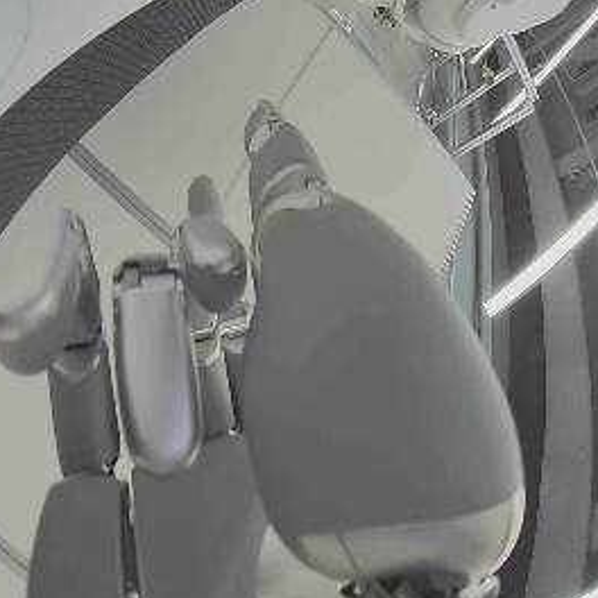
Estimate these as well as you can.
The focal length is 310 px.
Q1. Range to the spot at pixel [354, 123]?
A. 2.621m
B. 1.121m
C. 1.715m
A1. B

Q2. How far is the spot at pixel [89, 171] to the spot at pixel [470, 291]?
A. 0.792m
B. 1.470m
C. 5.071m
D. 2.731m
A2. D

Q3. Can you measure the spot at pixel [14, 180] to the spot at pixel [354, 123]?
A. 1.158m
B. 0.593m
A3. A

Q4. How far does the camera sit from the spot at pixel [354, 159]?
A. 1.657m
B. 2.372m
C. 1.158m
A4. C

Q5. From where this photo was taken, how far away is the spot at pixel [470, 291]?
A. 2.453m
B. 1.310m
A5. A

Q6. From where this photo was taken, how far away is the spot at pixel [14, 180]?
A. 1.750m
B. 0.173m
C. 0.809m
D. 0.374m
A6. B

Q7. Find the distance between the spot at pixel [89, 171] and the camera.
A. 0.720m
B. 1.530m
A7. A

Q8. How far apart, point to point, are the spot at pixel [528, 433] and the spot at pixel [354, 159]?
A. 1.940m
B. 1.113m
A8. A

